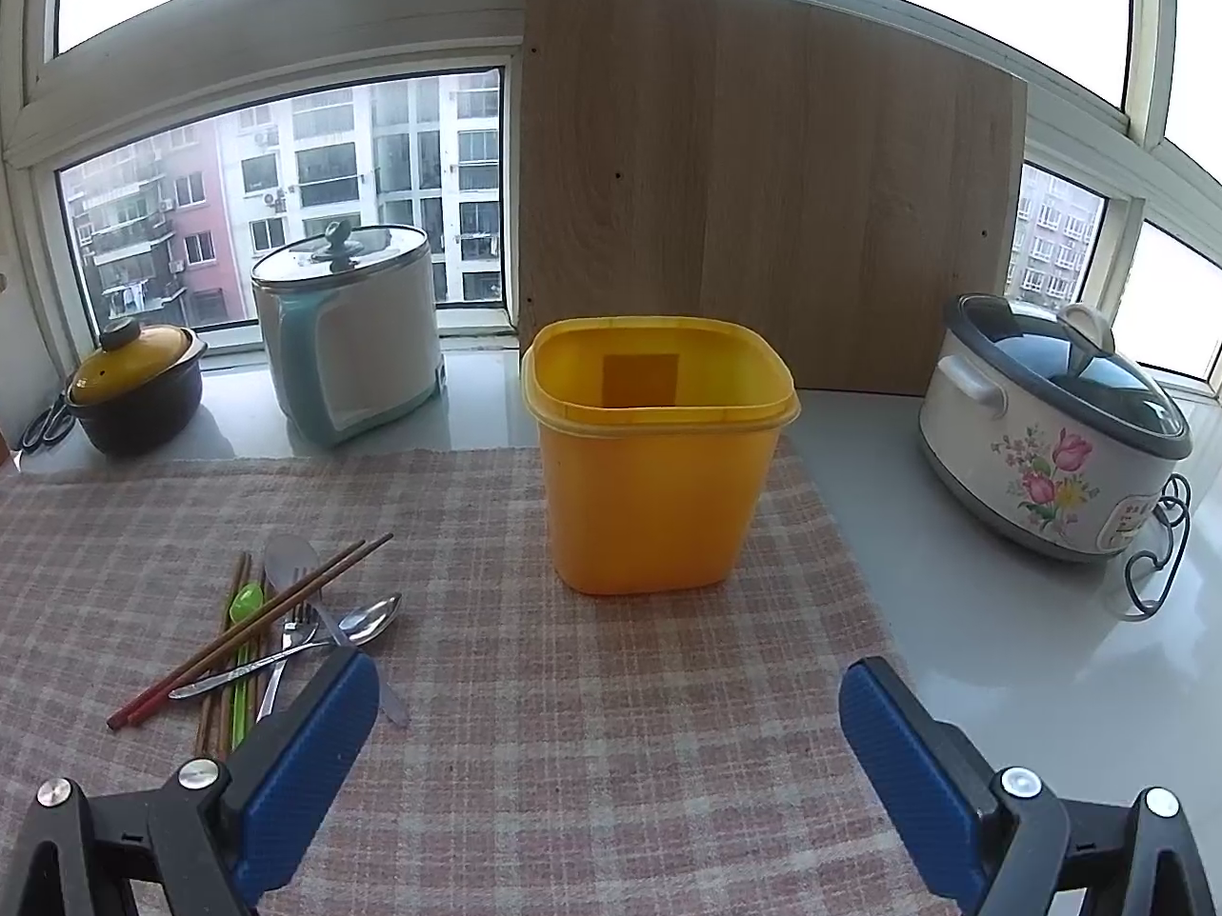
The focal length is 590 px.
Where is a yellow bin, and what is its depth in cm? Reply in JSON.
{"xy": [660, 415], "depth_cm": 27.2}
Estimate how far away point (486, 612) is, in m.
0.354
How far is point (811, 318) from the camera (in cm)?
56.2
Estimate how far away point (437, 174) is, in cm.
57.1
